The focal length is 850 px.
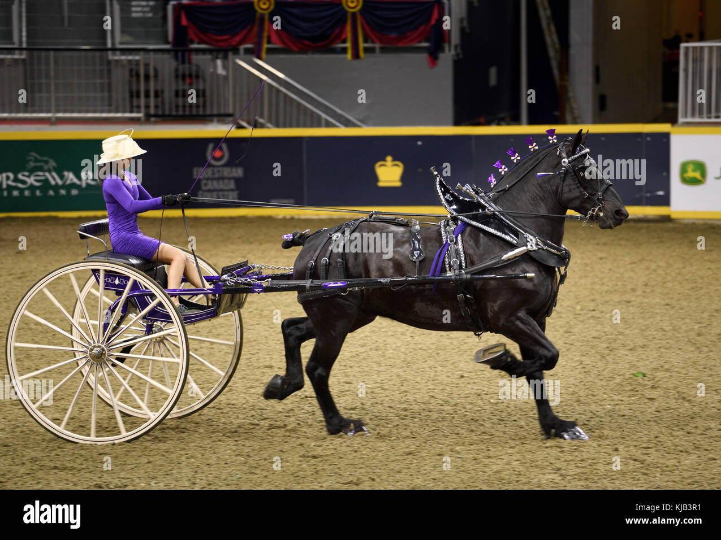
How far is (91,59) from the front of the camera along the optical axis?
18.7 meters

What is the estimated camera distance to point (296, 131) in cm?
1635

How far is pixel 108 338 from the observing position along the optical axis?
579 cm

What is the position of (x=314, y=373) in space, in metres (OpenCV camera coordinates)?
(-0.32, 0.73, 6.03)

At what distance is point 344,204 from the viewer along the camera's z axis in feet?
52.8

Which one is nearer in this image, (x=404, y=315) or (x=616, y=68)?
(x=404, y=315)

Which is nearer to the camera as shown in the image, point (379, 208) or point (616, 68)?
point (379, 208)

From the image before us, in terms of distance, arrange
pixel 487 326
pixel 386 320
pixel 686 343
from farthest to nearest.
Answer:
pixel 386 320, pixel 686 343, pixel 487 326

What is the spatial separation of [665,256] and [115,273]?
9.41 m

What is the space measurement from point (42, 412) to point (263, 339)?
2.75 meters

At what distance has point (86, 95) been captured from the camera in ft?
58.2

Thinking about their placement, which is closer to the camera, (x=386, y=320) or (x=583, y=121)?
(x=386, y=320)

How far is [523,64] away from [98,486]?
15998 millimetres

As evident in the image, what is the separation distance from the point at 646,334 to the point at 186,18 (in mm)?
13924

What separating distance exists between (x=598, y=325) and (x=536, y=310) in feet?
11.9

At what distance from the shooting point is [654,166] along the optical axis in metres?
15.3

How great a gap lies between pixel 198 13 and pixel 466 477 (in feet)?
52.9

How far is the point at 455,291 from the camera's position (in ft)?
19.2

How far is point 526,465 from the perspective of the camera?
543 centimetres

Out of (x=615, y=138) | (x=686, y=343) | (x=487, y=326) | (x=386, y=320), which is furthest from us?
(x=615, y=138)

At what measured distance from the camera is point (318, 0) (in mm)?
19565

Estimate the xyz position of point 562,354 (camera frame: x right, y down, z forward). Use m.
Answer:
(1.93, 0.81, 8.16)

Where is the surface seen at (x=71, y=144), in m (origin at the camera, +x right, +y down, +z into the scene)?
(-5.51, -2.40, 16.28)
